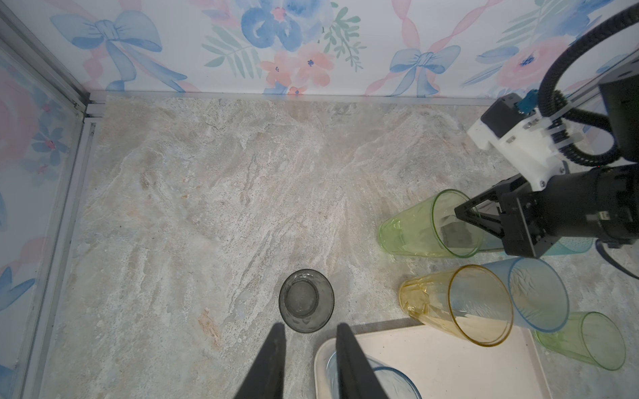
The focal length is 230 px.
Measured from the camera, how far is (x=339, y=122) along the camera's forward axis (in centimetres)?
48.8

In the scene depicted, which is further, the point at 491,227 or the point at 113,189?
the point at 113,189

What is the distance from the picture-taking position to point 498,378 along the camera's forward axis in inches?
14.71

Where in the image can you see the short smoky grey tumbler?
[306, 300]

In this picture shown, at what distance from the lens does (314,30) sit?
40.0cm

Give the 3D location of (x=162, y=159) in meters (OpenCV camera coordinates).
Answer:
(-0.282, -0.066, 0.398)

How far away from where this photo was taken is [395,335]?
1.203 feet

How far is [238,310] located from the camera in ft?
1.12

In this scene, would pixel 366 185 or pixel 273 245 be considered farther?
pixel 366 185

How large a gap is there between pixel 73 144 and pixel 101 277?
0.25 m

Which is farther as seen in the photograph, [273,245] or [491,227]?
[273,245]

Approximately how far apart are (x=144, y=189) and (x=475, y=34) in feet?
2.19

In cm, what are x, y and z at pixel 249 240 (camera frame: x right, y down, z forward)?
(-11.9, 6.5, 37.9)

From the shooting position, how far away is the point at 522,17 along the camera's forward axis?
0.44m

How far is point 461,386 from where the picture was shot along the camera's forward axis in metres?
0.36

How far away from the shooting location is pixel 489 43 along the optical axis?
478 millimetres

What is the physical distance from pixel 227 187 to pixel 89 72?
328 millimetres

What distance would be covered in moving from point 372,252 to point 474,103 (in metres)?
0.46
